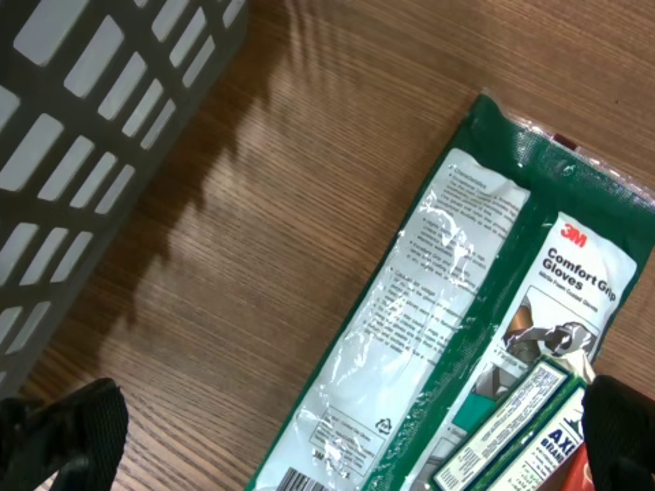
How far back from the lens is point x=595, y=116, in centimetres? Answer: About 26.3 cm
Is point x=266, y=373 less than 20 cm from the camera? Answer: No
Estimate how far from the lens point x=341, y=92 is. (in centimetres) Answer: About 27.1 cm
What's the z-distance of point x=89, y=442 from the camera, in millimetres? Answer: About 83 mm
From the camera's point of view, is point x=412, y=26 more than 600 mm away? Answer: No
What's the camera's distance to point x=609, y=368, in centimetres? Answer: About 24.6 cm
